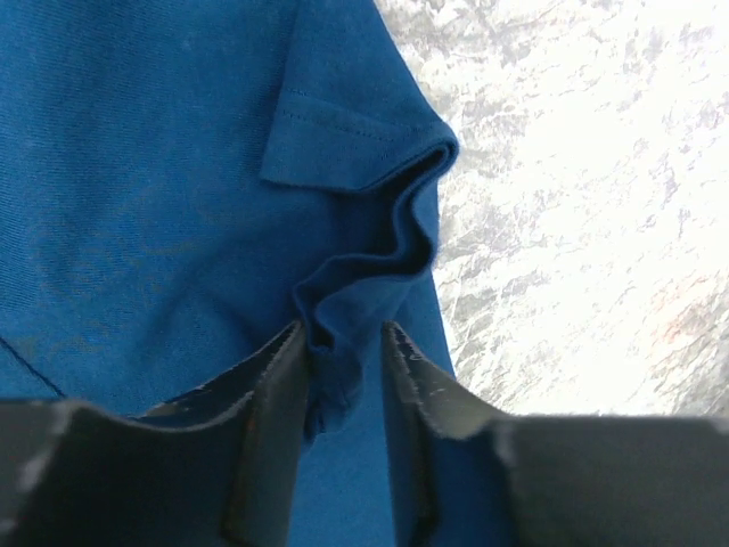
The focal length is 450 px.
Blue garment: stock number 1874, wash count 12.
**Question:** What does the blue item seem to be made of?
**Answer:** It seems to be made of soft, knitted fabric.

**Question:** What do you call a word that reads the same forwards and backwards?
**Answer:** A palindrome

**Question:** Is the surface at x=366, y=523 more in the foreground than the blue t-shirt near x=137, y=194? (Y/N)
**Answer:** N.

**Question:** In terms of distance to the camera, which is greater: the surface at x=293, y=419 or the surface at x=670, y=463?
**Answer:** The surface at x=293, y=419.

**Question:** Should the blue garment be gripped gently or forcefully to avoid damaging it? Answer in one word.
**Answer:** Gently

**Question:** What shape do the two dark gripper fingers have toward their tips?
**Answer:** Tapered, narrowing to points

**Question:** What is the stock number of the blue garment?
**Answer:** The blue garment's stock number is 1874.

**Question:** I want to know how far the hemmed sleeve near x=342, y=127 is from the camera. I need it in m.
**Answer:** Approximately 0.140 m.

